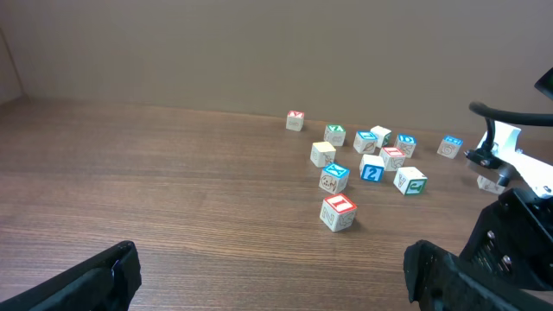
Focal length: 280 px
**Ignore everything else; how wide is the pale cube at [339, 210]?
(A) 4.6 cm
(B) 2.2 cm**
(A) 4.6 cm

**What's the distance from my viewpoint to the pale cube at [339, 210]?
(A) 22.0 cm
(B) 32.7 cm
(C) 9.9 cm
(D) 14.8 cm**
(B) 32.7 cm

